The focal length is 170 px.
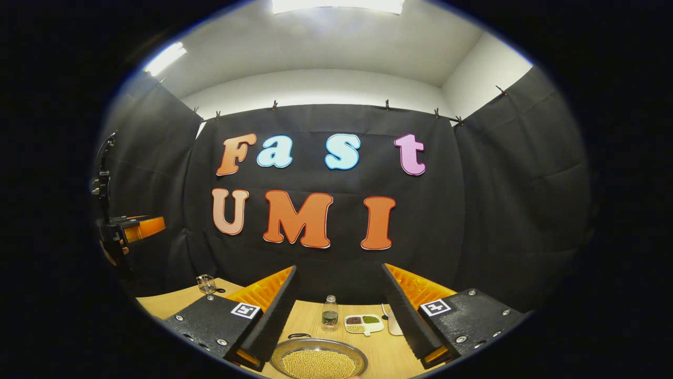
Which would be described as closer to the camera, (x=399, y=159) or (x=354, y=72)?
(x=399, y=159)

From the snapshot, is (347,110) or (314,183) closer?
(314,183)

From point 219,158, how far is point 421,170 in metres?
1.245

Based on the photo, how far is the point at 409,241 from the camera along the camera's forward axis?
79.7cm

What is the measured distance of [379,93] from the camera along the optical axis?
155.0 centimetres

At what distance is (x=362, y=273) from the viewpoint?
777mm

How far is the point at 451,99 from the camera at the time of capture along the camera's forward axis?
154.8 cm

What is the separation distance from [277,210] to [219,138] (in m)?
0.736

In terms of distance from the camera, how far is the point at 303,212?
0.826m

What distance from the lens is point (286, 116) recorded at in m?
0.921

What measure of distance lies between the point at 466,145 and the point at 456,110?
122.8 centimetres

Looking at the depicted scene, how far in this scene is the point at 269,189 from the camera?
0.842 metres

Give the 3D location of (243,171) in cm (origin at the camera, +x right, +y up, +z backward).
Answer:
(-53.5, 14.1, -84.7)

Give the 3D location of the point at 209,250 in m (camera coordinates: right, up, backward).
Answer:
(-0.825, -0.417, -0.791)

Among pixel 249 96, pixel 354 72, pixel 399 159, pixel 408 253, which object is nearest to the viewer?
pixel 408 253

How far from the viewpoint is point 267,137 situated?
884 millimetres

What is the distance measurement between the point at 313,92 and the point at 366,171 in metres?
1.353

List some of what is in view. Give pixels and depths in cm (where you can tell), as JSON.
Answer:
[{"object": "glass jar", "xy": [206, 284]}, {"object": "small dark handle", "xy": [298, 335]}, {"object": "shallow metal pot", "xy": [318, 360]}, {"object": "wooden table", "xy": [168, 302]}, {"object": "small bottle", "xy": [329, 313], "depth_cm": 44.3}]
